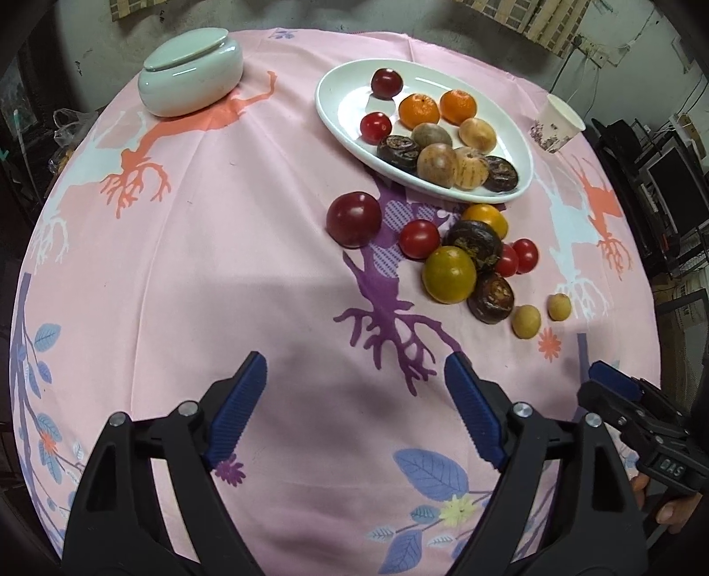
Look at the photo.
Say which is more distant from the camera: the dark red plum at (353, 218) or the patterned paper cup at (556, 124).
patterned paper cup

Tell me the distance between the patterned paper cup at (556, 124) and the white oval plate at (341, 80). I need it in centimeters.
29.5

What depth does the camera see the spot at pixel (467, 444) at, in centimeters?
16.5

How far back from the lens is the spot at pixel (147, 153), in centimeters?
20.4

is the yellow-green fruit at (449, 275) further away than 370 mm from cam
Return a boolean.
false

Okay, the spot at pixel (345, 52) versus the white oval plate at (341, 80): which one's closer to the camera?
white oval plate at (341, 80)

